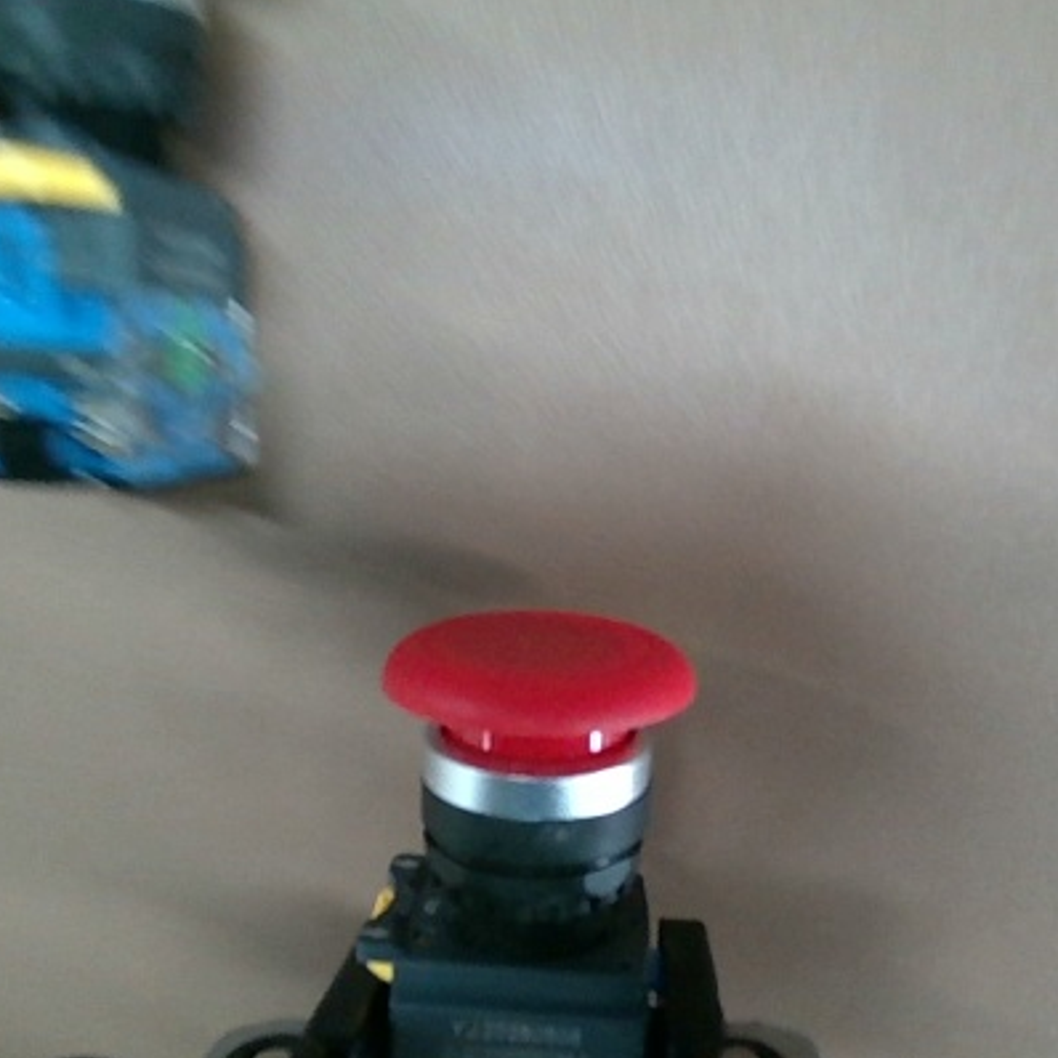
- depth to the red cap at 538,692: 11.8 cm
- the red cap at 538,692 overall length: 3.7 cm
